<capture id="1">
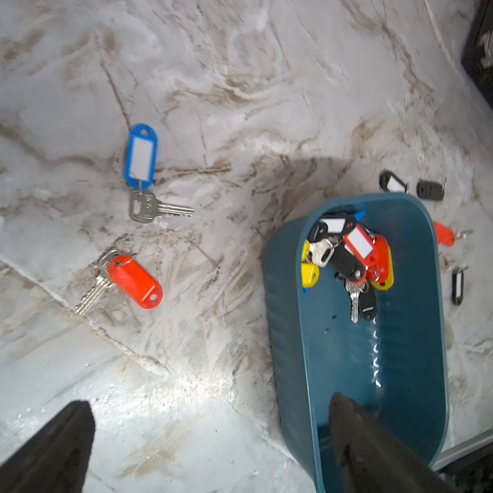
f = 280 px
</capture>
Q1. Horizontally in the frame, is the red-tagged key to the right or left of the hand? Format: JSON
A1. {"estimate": "left"}

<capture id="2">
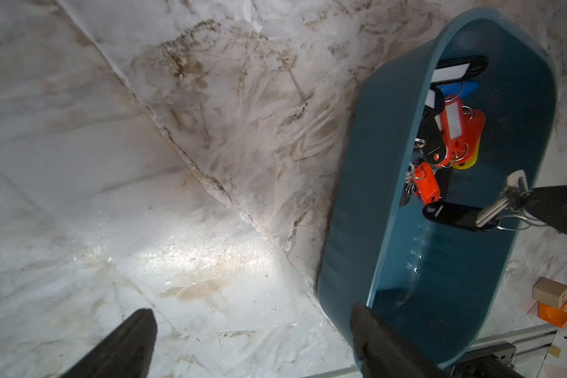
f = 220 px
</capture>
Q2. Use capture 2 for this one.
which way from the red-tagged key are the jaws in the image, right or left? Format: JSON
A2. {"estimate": "left"}

